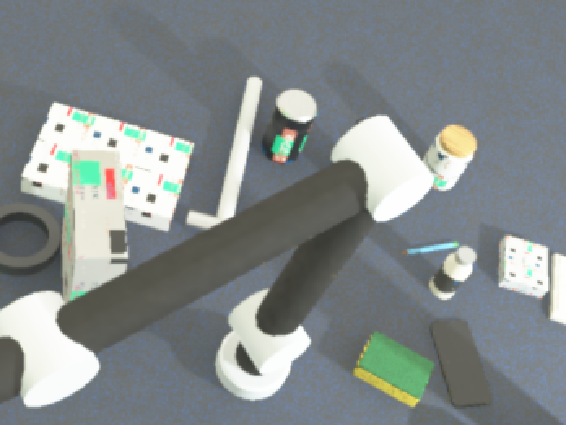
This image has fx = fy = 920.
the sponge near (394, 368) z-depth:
4 feet
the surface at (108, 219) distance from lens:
4 feet
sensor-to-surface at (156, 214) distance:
5 feet
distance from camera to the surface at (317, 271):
4 feet
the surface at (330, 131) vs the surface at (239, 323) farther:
the surface at (330, 131)
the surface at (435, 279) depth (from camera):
5 feet
